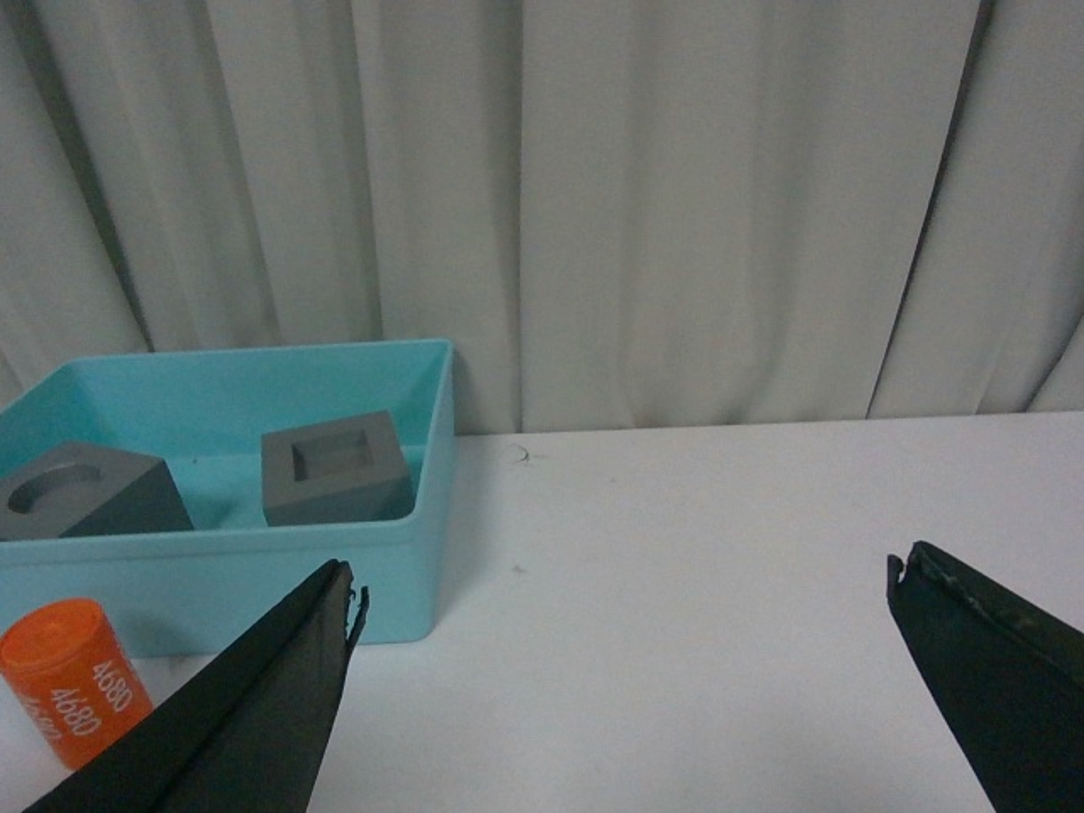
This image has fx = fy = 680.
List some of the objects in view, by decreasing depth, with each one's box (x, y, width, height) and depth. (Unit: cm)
- dark gray block: [263, 412, 150, 113], 44.6 cm
- dark gray block: [0, 442, 193, 98], 44.3 cm
- orange cylinder: [0, 598, 152, 173], 31.2 cm

